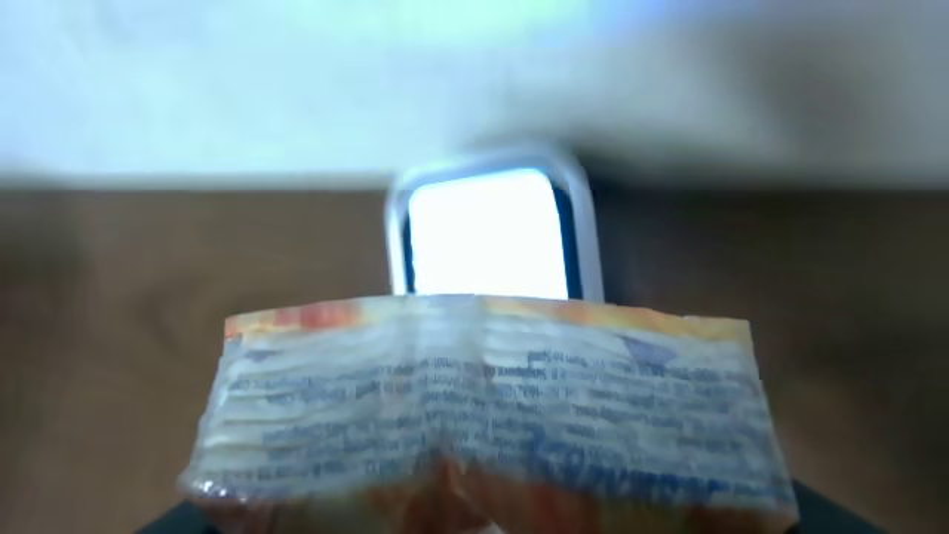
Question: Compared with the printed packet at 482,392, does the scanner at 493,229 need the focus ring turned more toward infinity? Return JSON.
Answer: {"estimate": "yes"}

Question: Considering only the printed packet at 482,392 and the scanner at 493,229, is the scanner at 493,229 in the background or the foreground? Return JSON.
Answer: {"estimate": "the background"}

